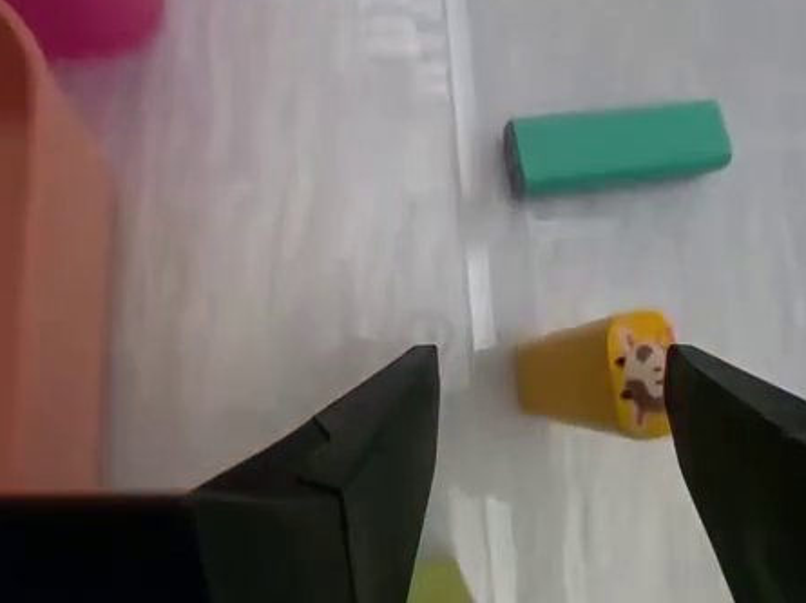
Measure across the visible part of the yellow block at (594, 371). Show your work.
Actual size ~ 2.5 cm
Opposite edges: (594, 321), (594, 428)
Size in pixels = 428 - 321 = 107 px
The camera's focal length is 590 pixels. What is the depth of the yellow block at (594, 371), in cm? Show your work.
Depth = focal length * actual size / size in pixels = 590 * 2.5 / 107 = 13.8 cm
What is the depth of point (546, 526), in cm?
18.7
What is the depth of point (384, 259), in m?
0.191
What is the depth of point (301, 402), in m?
0.178
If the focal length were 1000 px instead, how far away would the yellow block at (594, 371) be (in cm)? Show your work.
Depth = focal length * actual size / size in pixels = 1000 * 2.5 / 107 = 23.4 cm
